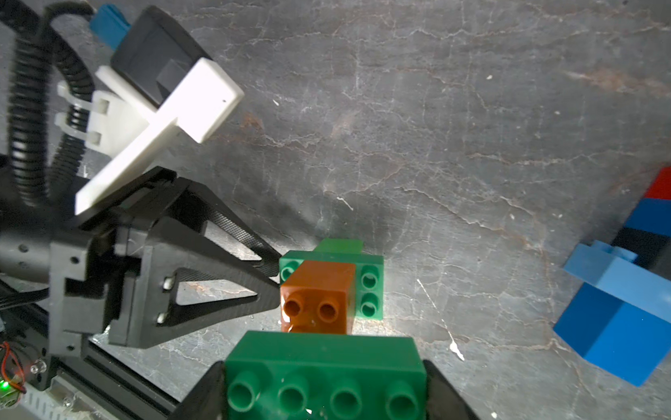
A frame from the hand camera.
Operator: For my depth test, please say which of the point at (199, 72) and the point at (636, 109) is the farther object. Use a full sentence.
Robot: Comparing the point at (199, 72) with the point at (636, 109), the object at greater depth is the point at (636, 109).
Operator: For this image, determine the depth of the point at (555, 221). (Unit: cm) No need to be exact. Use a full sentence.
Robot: The depth of the point at (555, 221) is 19 cm.
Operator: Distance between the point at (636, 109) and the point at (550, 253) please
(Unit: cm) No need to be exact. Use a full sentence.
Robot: From the point at (636, 109) to the point at (550, 253) it is 9 cm.
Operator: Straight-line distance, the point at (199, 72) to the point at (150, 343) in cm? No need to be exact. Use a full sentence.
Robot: The segment joining the point at (199, 72) and the point at (150, 343) has a length of 13 cm.
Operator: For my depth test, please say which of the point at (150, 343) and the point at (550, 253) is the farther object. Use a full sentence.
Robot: Of the pair the point at (150, 343) and the point at (550, 253), the one farther out is the point at (550, 253).
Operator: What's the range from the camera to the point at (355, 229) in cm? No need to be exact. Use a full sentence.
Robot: The distance from the camera to the point at (355, 229) is 21 cm.
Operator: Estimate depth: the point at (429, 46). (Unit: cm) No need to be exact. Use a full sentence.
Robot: From the look of it, the point at (429, 46) is 19 cm from the camera.
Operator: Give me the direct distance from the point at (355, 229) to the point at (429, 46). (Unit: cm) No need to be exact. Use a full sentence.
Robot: The actual distance between the point at (355, 229) and the point at (429, 46) is close to 13 cm.
